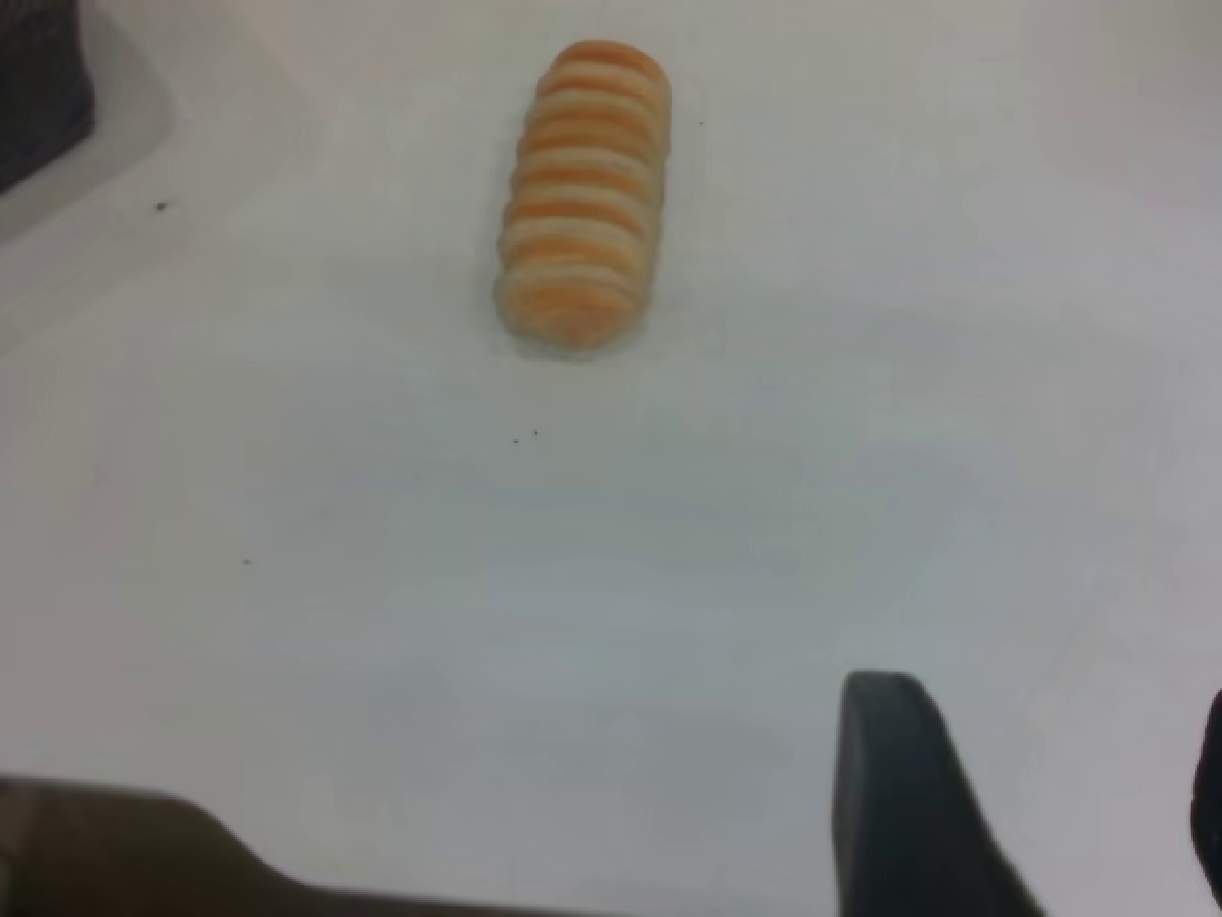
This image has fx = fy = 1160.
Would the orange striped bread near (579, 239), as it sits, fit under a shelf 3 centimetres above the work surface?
no
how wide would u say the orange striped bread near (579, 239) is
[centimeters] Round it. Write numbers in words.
six centimetres
